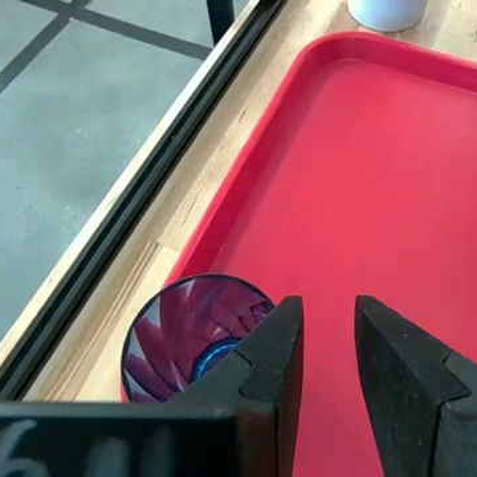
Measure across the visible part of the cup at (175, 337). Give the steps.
Actual size ≈ 8.1 cm
Edges: (122, 383), (243, 280)
Apparent size = √((243 - 122)² + (383 - 280)²) = 159 px
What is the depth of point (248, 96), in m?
0.465
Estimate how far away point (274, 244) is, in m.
0.382
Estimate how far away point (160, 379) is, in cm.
23.2
